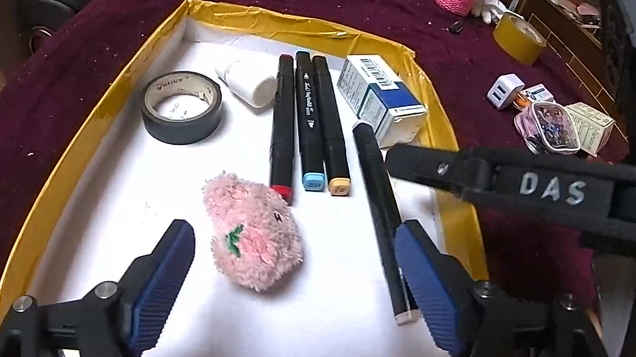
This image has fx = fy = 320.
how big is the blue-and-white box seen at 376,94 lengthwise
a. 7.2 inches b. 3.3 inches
b
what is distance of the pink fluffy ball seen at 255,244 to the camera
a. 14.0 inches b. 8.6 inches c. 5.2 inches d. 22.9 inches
c
